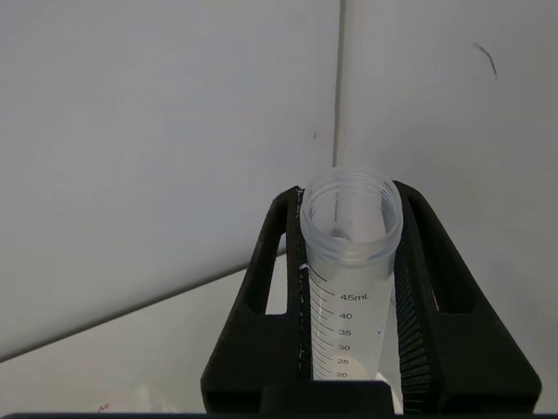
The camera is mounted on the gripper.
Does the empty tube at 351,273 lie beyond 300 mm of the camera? no
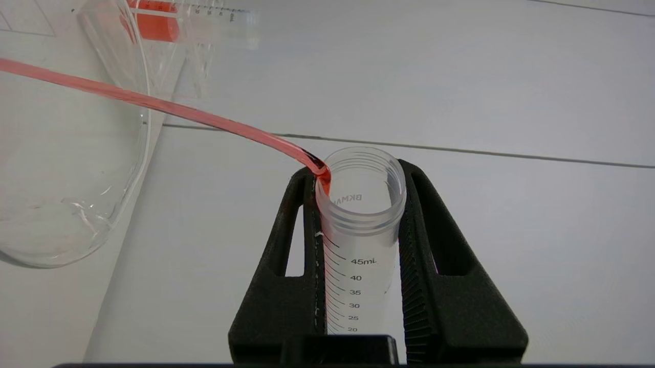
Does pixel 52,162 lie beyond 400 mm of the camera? no
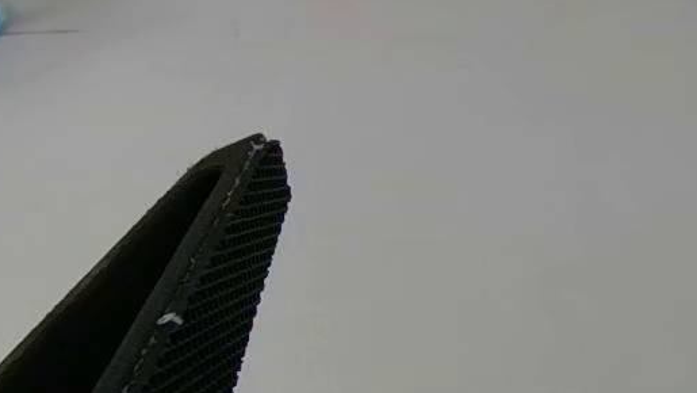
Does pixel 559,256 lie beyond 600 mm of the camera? no
